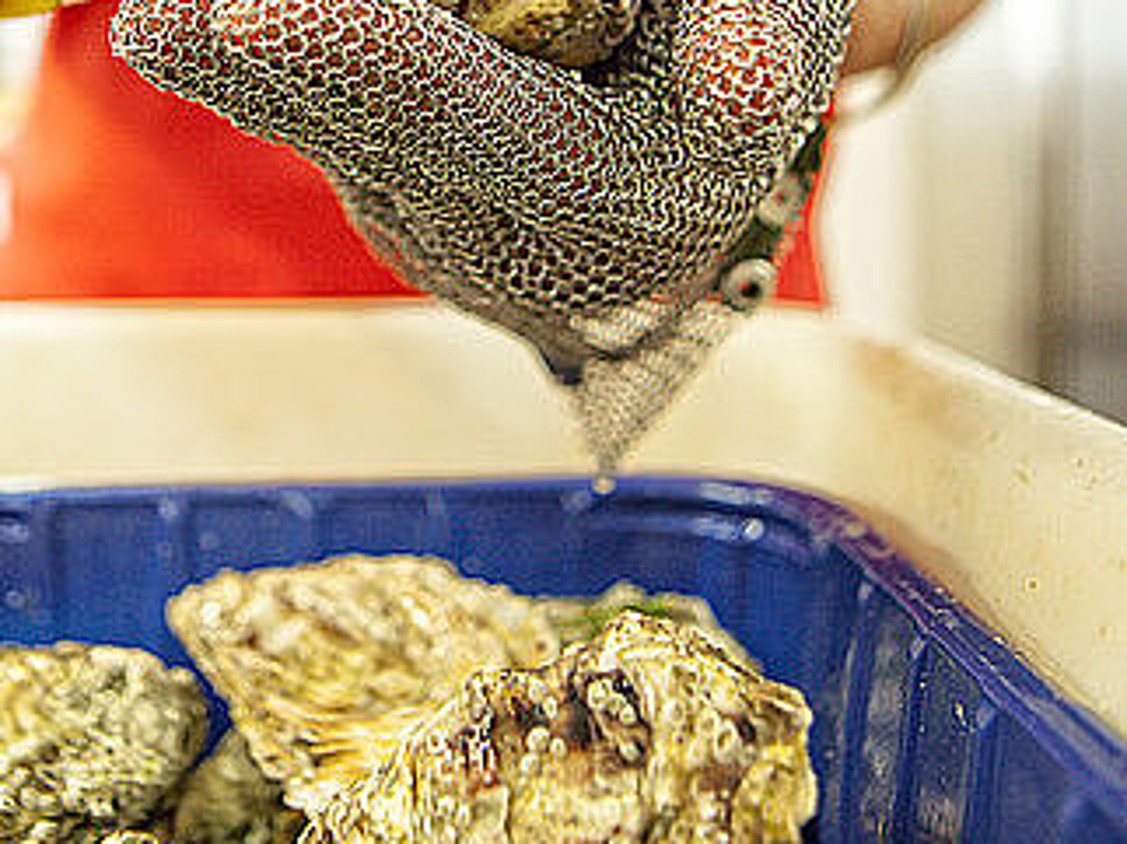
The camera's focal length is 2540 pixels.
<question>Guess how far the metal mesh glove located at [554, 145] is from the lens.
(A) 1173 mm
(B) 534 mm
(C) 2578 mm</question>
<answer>B</answer>
